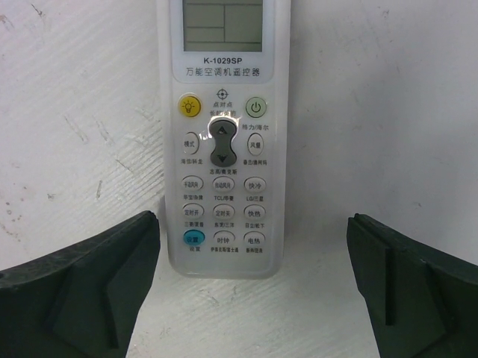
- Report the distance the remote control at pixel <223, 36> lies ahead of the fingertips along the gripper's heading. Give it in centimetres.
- Roughly 3.5 cm.
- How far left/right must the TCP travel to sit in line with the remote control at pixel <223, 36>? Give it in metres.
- Left 0.010 m.
